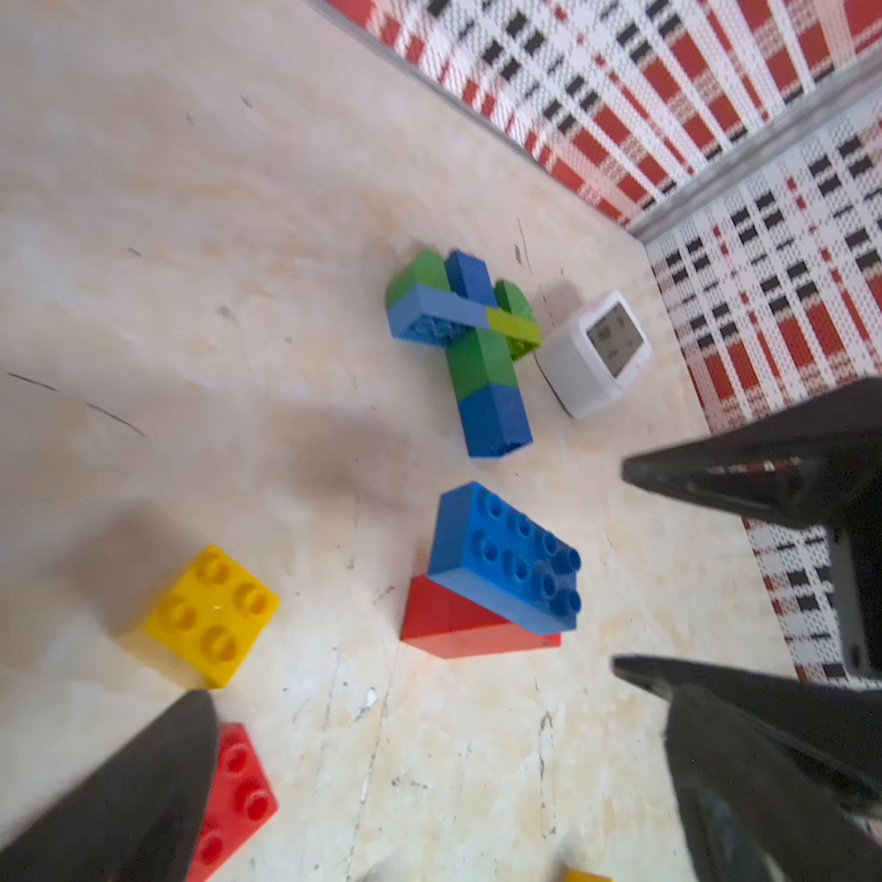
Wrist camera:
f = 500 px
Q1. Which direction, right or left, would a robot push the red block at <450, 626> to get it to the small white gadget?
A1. right

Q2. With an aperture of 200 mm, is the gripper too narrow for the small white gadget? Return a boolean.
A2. false

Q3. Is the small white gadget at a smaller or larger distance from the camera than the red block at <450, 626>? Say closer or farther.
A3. farther

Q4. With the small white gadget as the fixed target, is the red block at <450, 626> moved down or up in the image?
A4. up

